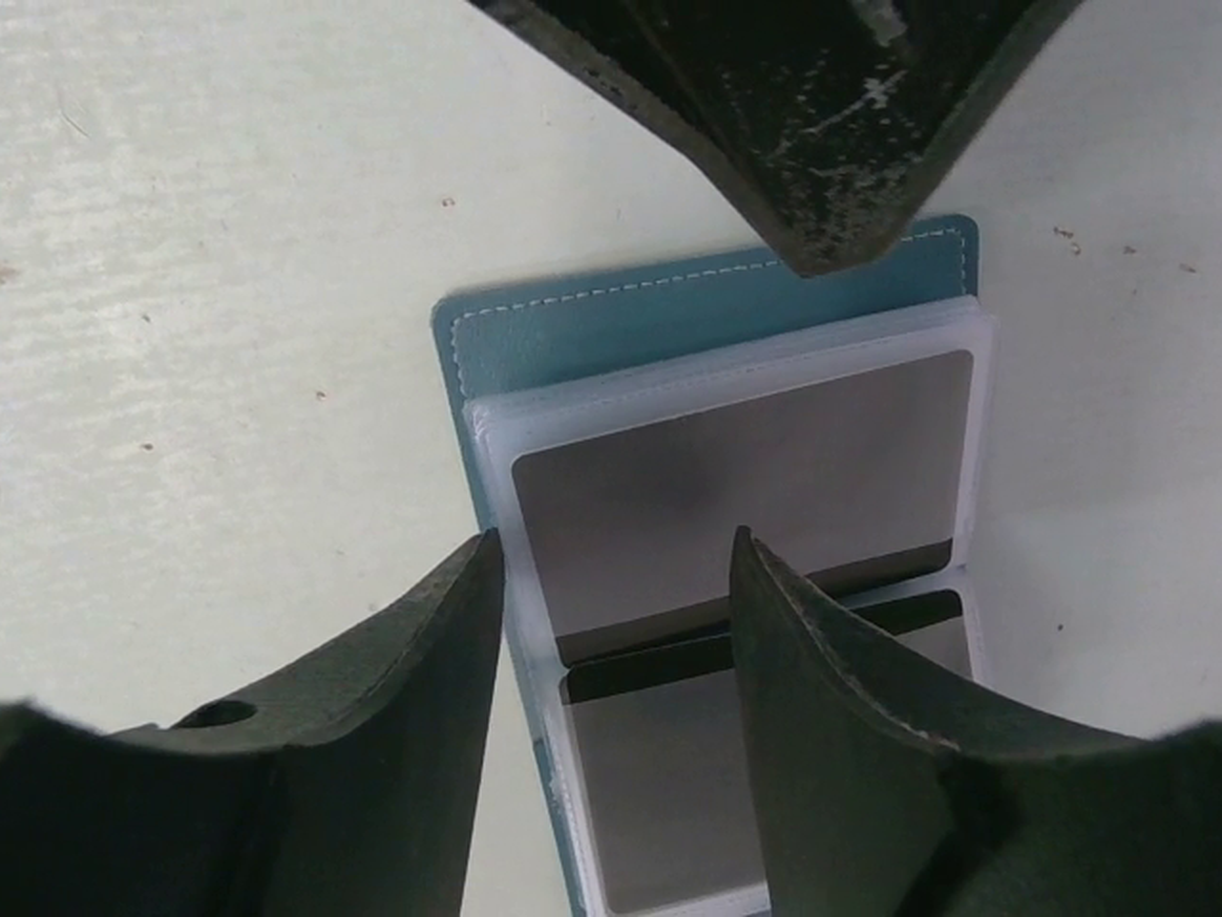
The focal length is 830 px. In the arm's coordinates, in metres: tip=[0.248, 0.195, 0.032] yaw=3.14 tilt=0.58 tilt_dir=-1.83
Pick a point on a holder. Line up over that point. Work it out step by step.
Holder: at (648, 316)
Spot straight below the gripper: (609, 535)
Error right in the image ≈ 0.010 m
Error up in the image ≈ 0.039 m
Image right, in the arm's axes = (cos(yaw), sin(yaw)) = (cos(3.14), sin(3.14)) = (-1.000, 0.002)
Image up, in the arm's axes = (-sin(yaw), cos(yaw)) = (-0.002, -1.000)
Move = error right · image right + error up · image up = 0.010 · (-1.000, 0.002) + 0.039 · (-0.002, -1.000) = (-0.010, -0.039) m
Target = tip + move = (0.248, 0.195) + (-0.010, -0.039) = (0.238, 0.156) m
Length of the move = √((-0.010)² + (-0.039)²) = 0.040 m
Lined up before moving (within 0.02 m)? 0.040 ≥ 0.02, so no
